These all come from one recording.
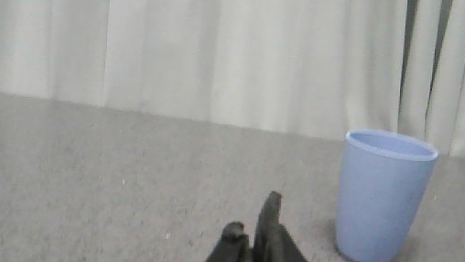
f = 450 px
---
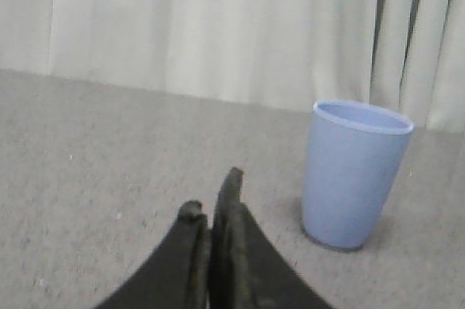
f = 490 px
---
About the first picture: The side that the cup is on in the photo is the right.
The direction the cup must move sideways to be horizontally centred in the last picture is left.
